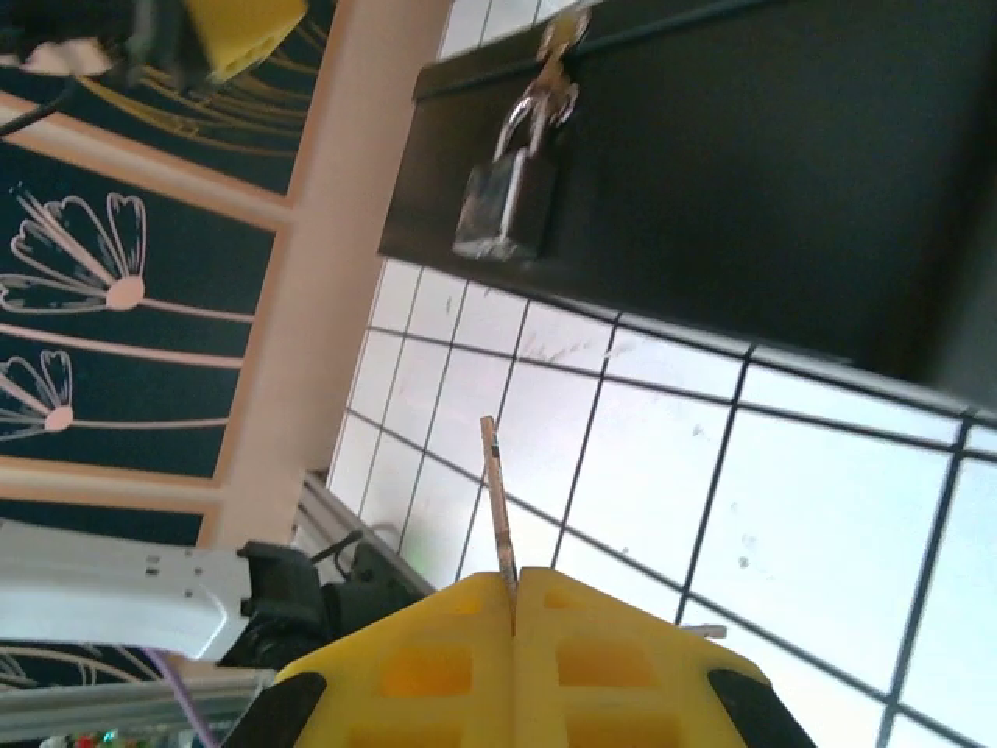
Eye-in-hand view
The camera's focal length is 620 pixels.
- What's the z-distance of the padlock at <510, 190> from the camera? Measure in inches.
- 6.8 inches.
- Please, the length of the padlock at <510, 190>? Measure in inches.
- 2.0 inches.
